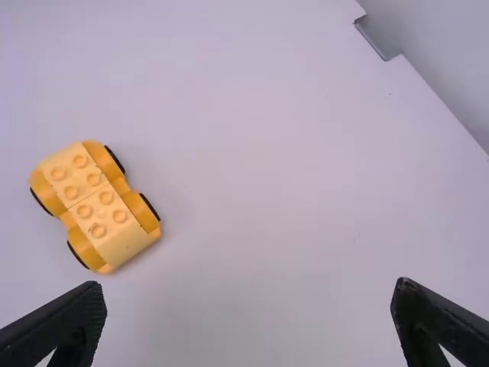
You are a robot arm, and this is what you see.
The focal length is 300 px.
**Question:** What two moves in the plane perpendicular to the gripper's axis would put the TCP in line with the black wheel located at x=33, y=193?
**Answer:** 14.9 cm to the left and 2.1 cm down

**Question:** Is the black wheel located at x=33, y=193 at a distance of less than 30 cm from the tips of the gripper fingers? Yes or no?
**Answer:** yes

